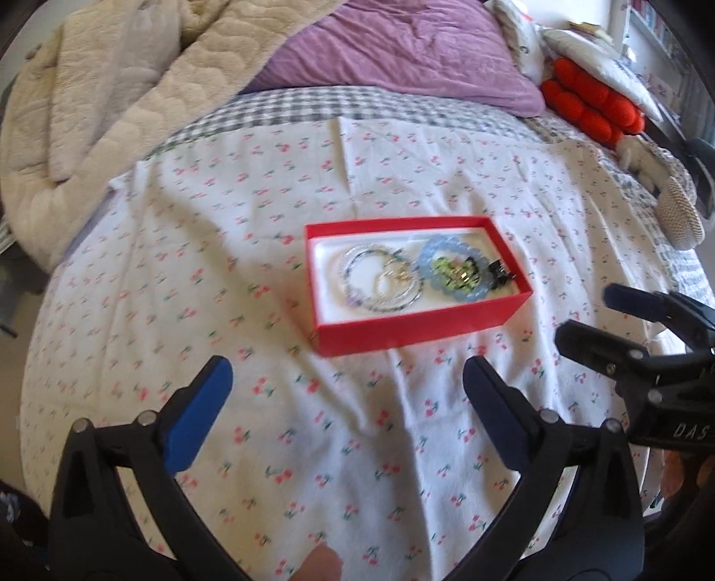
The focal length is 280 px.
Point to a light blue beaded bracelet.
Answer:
(452, 262)

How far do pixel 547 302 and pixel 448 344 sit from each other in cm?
14.2

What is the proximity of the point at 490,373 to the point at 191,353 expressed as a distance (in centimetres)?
22.0

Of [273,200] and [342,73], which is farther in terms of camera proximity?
[342,73]

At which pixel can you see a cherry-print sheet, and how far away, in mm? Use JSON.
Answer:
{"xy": [268, 447], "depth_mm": 167}

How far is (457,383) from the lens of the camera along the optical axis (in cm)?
20.1

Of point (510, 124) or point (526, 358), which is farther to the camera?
point (510, 124)

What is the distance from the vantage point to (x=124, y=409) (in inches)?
6.69

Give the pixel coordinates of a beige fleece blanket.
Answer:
(103,98)

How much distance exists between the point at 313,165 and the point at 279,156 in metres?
0.049

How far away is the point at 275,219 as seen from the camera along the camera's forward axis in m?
0.281

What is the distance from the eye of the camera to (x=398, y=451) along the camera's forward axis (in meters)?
0.173

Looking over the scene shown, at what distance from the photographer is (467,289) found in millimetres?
198

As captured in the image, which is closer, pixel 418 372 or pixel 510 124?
pixel 418 372

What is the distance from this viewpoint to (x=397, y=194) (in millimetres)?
313

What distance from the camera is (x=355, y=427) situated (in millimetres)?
184

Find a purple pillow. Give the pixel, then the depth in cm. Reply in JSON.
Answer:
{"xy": [402, 49], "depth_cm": 44.5}

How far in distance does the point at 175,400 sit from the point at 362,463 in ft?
0.492

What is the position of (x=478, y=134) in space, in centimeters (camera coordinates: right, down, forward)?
(22.3, -24.8, 37.7)

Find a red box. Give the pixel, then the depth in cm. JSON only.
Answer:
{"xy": [416, 329], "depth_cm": 19.5}

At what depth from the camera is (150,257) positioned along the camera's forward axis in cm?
26.1

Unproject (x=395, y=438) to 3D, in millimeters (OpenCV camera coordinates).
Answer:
(37, 117, 179)

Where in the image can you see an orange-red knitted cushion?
[586, 103]
